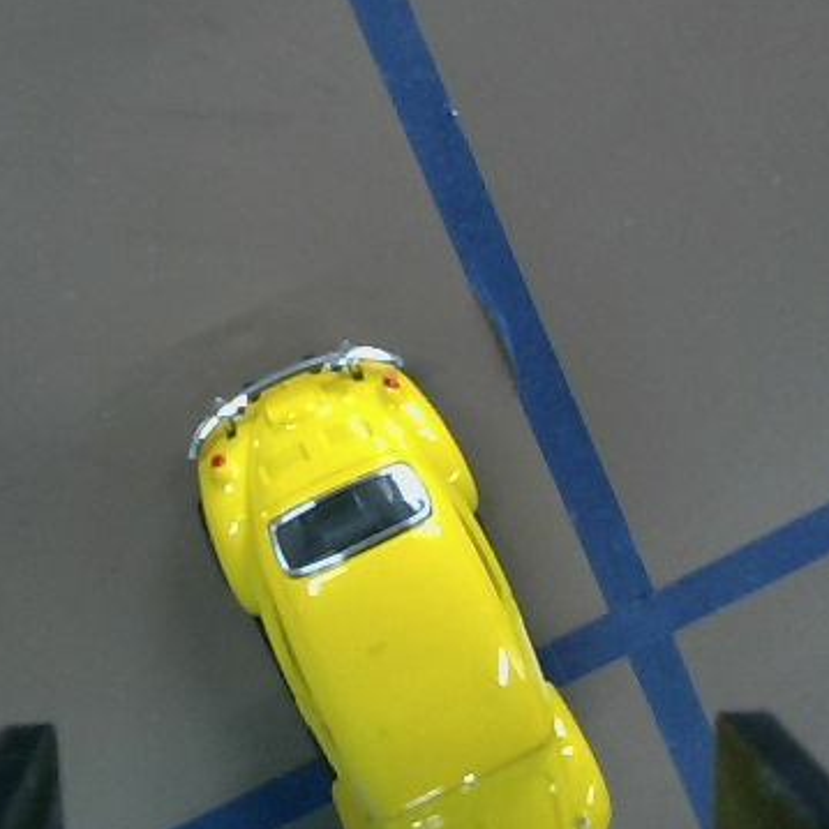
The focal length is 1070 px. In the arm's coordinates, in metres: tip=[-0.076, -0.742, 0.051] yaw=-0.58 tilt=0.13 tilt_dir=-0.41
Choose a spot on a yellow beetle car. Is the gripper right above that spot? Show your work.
Yellow beetle car: pixel (333, 476)
Spot straight below the gripper: (368, 718)
Error right in the picture ≈ -0.003 m
Error up in the picture ≈ 0.037 m
Picture right, in the arm's axes = (cos(yaw), sin(yaw)) = (cos(-0.58), sin(-0.58)) = (0.836, -0.548)
Picture up, in the arm's axes = (-sin(yaw), cos(yaw)) = (0.548, 0.836)
Move = error right × picture right + error up × picture up = -0.003 × (0.836, -0.548) + 0.037 × (0.548, 0.836) = (0.018, 0.033) m
New position = tip + move = (-0.076, -0.742) + (0.018, 0.033) = (-0.058, -0.709) m
Length of the move = √(0.018² + 0.033²) = 0.038 m
Lined up (within 0.02 m)? 0.038 ≥ 0.02, so no
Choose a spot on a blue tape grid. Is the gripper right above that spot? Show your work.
Blue tape grid: pixel (643, 622)
Spot straight below the gripper: (368, 718)
Error right in the picture ≈ 0.062 m
Error up in the picture ≈ 0.000 m
Picture right, in the arm's axes = (cos(yaw), sin(yaw)) = (cos(-0.58), sin(-0.58)) = (0.836, -0.548)
Picture up, in the arm's axes = (-sin(yaw), cos(yaw)) = (0.548, 0.836)
Move = error right × picture right + error up × picture up = 0.062 × (0.836, -0.548) + 0.000 × (0.548, 0.836) = (0.052, -0.034) m
New position = tip + move = (-0.076, -0.742) + (0.052, -0.034) = (-0.024, -0.776) m
Length of the move = √(0.052² + (-0.034)²) = 0.062 m
Lined up (within 0.02 m)? 0.062 ≥ 0.02, so no
